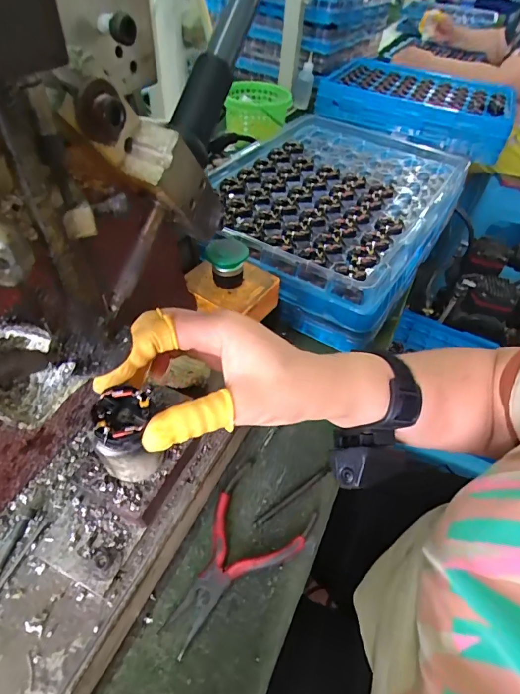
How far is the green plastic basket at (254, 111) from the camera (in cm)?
72.8
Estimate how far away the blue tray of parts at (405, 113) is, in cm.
85.8
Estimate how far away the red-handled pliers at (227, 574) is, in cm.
27.8
